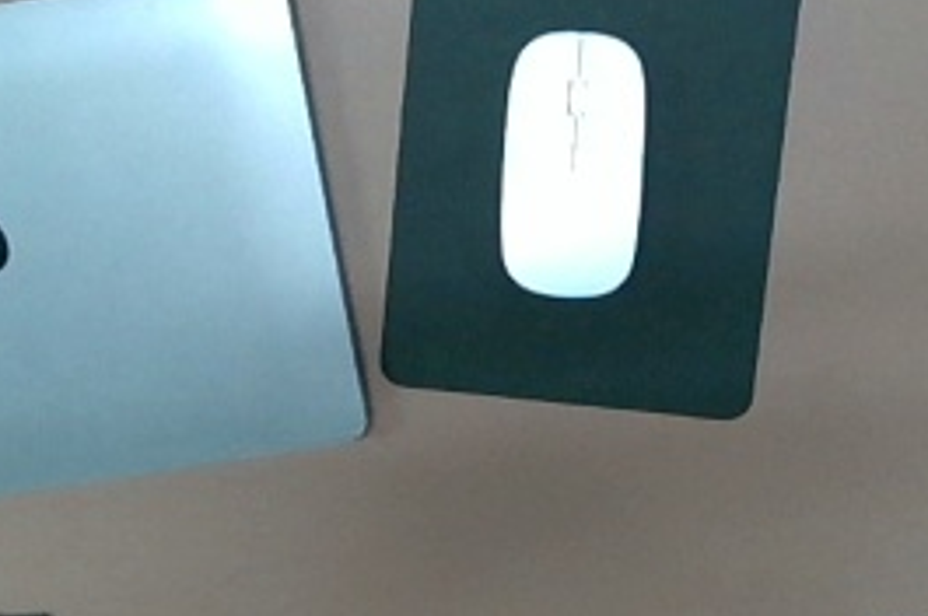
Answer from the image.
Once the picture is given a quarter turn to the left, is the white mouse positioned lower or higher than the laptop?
higher
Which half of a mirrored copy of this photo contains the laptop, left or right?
right
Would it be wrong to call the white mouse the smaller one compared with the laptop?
no
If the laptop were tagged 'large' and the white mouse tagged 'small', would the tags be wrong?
no
